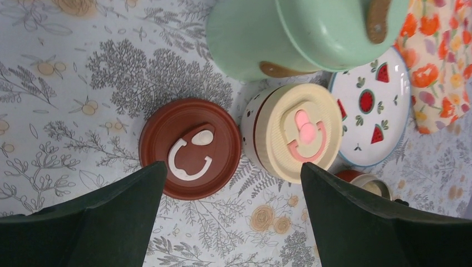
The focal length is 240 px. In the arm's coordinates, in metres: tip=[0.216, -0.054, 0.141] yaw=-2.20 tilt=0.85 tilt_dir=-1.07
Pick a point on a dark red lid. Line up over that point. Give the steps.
Dark red lid: at (189, 146)
Where the gripper would land: (185, 141)
Offset right in the picture ≈ 0.004 m
Offset up in the picture ≈ -0.006 m
Picture right, in the arm's axes = (cos(yaw), sin(yaw)) = (cos(-2.20), sin(-2.20)) = (-0.589, -0.808)
Picture up, in the arm's axes = (-sin(yaw), cos(yaw)) = (0.808, -0.589)
Move = offset right * picture right + offset up * picture up = 0.004 * (-0.589, -0.808) + (-0.006) * (0.808, -0.589) = (-0.007, 0.000) m
New position = tip + move = (0.216, -0.054) + (-0.007, 0.000) = (0.209, -0.054) m
Length of the move = sqrt((-0.007)^2 + 0.000^2) = 0.007 m
Already lined up (within 0.02 m)? 0.007 < 0.02, so yes
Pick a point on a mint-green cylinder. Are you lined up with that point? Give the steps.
Mint-green cylinder: at (289, 39)
Where the gripper would land: (185, 141)
Offset right in the picture ≈ 0.042 m
Offset up in the picture ≈ 0.081 m
Picture right, in the arm's axes = (cos(yaw), sin(yaw)) = (cos(-2.20), sin(-2.20)) = (-0.589, -0.808)
Picture up, in the arm's axes = (-sin(yaw), cos(yaw)) = (0.808, -0.589)
Move = offset right * picture right + offset up * picture up = 0.042 * (-0.589, -0.808) + 0.081 * (0.808, -0.589) = (0.041, -0.082) m
New position = tip + move = (0.216, -0.054) + (0.041, -0.082) = (0.257, -0.136) m
Length of the move = sqrt(0.041^2 + (-0.082)^2) = 0.092 m
Lined up (within 0.02 m)? 0.092 >= 0.02, so no
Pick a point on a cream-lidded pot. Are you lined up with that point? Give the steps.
Cream-lidded pot: at (292, 133)
Where the gripper would land: (185, 141)
Offset right in the picture ≈ 0.107 m
Offset up in the picture ≈ 0.007 m
Picture right, in the arm's axes = (cos(yaw), sin(yaw)) = (cos(-2.20), sin(-2.20)) = (-0.589, -0.808)
Picture up, in the arm's axes = (-sin(yaw), cos(yaw)) = (0.808, -0.589)
Move = offset right * picture right + offset up * picture up = 0.107 * (-0.589, -0.808) + 0.007 * (0.808, -0.589) = (-0.057, -0.091) m
New position = tip + move = (0.216, -0.054) + (-0.057, -0.091) = (0.159, -0.145) m
Length of the move = sqrt((-0.057)^2 + (-0.091)^2) = 0.107 m
Lined up (within 0.02 m)? 0.107 >= 0.02, so no
